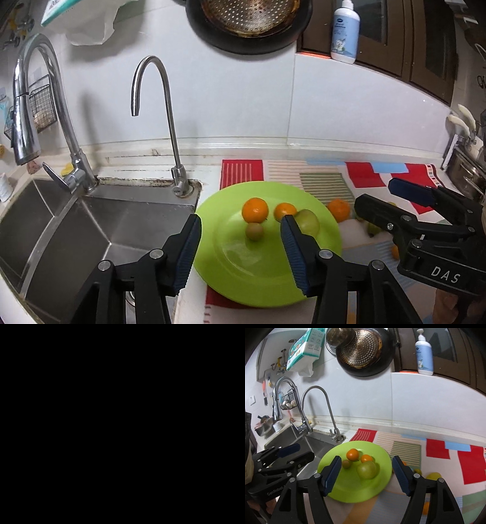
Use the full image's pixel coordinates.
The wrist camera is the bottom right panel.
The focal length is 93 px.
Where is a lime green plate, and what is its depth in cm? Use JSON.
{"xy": [350, 491], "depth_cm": 19.3}
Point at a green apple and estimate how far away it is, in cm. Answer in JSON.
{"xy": [366, 470], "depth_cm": 20.6}
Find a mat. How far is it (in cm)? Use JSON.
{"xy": [440, 452], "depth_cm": 25.1}
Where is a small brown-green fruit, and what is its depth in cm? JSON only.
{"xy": [346, 464], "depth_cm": 25.2}
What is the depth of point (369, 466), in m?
0.210
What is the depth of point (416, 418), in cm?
31.4
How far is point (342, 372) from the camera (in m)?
0.326
